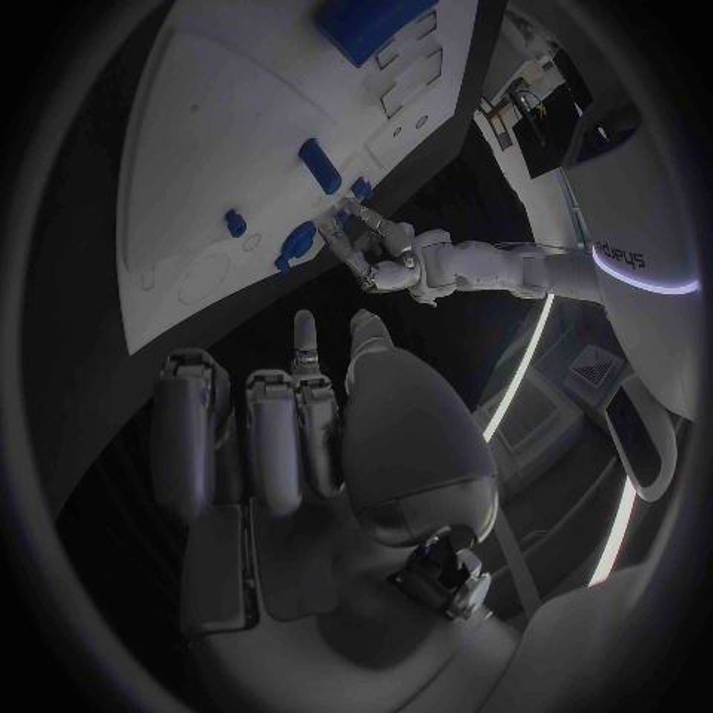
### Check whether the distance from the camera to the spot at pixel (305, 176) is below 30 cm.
yes

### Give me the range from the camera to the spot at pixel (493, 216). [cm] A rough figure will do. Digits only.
105

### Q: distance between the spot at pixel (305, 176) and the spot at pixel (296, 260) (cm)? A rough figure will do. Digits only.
23

